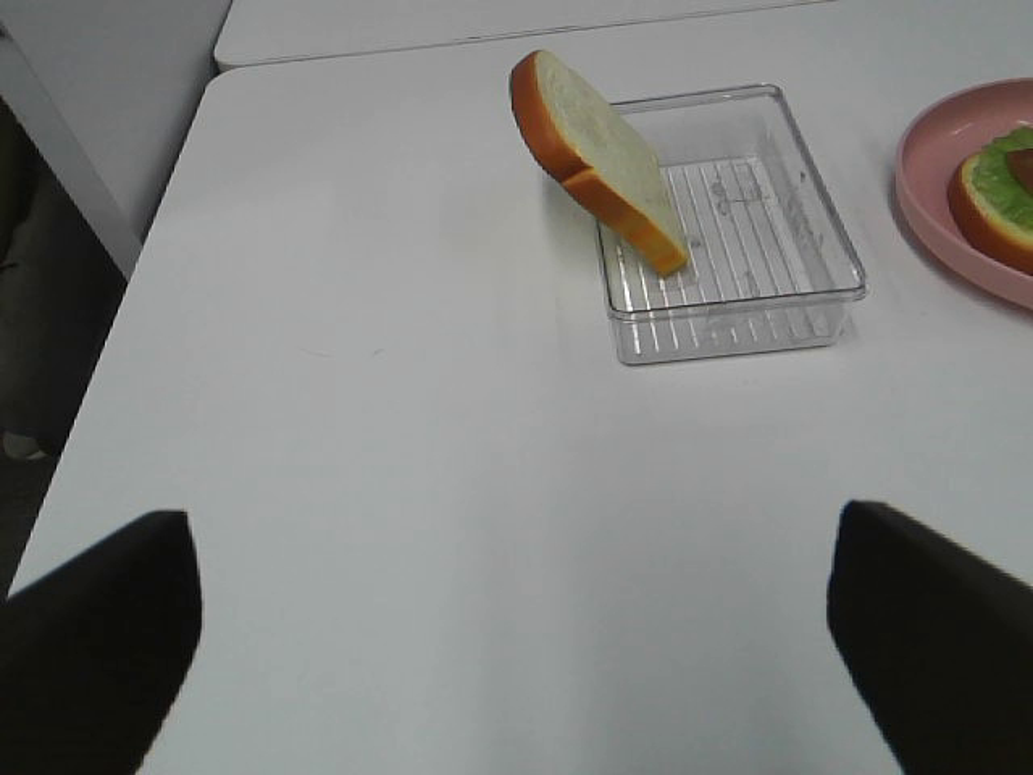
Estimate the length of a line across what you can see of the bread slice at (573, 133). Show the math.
Actual size ≈ 14.5 cm
Endpoints: (512, 72), (687, 247)
Size in pixels = √((687 - 512)² + (247 - 72)²) = 247 px
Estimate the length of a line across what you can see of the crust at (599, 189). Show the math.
Actual size ≈ 14.5 cm
Endpoints: (512, 72), (662, 274)
Size in pixels = √((662 - 512)² + (274 - 72)²) = 252 px
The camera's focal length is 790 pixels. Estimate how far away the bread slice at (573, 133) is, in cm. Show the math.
Distance = focal length × actual size / size in pixels = 790 × 14.5 / 247 = 46.4 cm
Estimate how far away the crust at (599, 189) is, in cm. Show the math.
Distance = focal length × actual size / size in pixels = 790 × 14.5 / 252 = 45.5 cm
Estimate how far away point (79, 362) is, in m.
0.70
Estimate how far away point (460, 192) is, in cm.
55.9
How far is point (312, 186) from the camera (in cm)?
58.1
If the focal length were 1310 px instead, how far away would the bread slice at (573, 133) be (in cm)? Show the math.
Distance = focal length × actual size / size in pixels = 1310 × 14.5 / 247 = 76.9 cm
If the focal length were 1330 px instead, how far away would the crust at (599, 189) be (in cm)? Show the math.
Distance = focal length × actual size / size in pixels = 1330 × 14.5 / 252 = 76.5 cm
